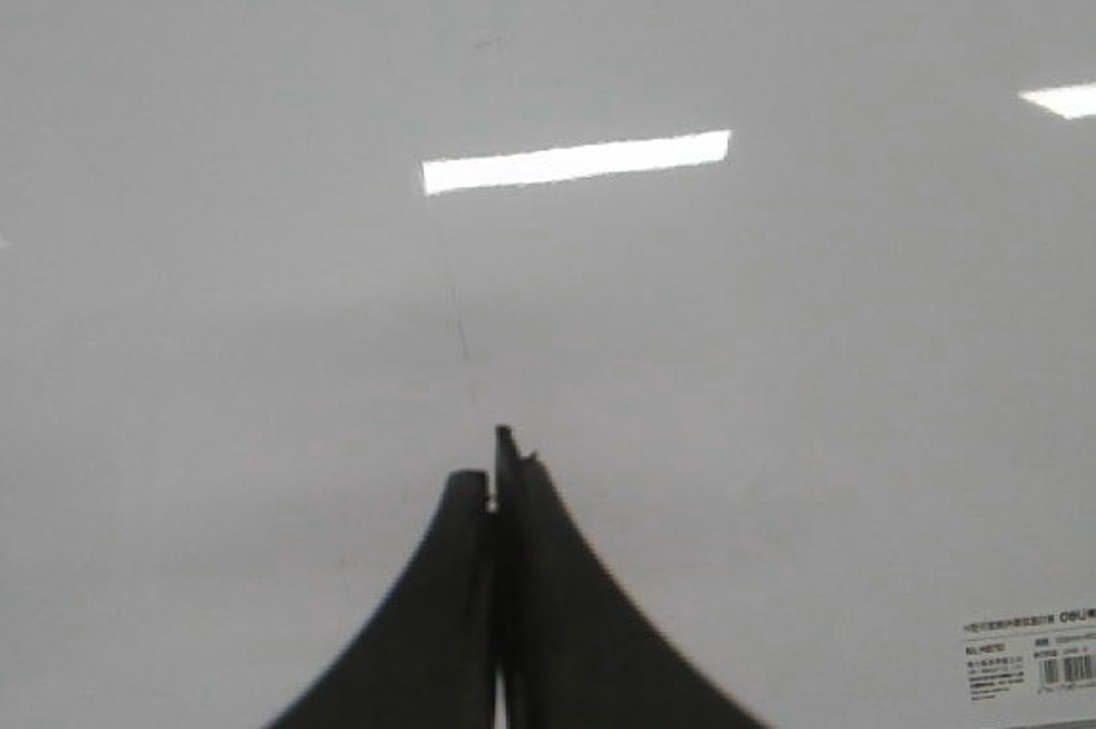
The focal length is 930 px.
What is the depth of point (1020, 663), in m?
0.311
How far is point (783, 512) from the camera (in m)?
0.310
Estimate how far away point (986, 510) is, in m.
0.309
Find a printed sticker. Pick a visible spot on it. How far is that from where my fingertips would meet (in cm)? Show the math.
Where the fingertips would meet: pixel (503, 537), depth ≈ 11.7 cm
Printed sticker: pixel (1030, 661), depth ≈ 31.1 cm
Ahead = object depth − fingertip depth = 31.1 − 11.7 = 19.4 cm
Right of the fingertips ≈ 17.5 cm
Down from the fingertips ≈ 9.3 cm
Total distance = √(ahead² + right² + down²) = √(19.4² + 17.5² + 9.3²) = 27.7 cm
